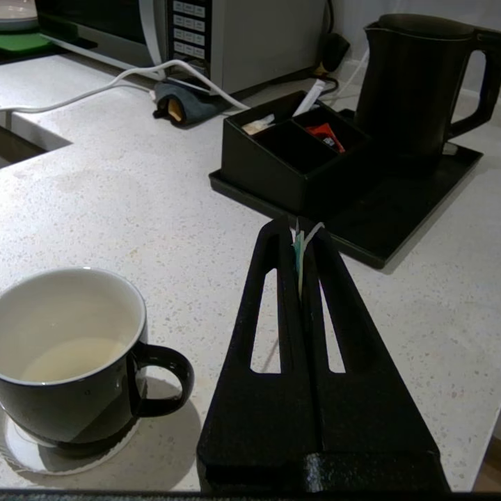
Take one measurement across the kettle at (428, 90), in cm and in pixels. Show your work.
Physical size ≈ 17.6 cm
Edges: (363, 82), (496, 100)
Size in pixels = √((496 - 363)² + (100 - 82)²) = 134 px
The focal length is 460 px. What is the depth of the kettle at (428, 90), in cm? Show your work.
Distance = focal length × physical size / size in pixels = 460 × 17.6 / 134 = 60.4 cm
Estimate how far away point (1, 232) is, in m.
0.458
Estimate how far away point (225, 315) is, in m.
0.398
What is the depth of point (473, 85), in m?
0.856
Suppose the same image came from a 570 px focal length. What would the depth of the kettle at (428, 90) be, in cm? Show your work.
Distance = focal length × physical size / size in pixels = 570 × 17.6 / 134 = 74.9 cm
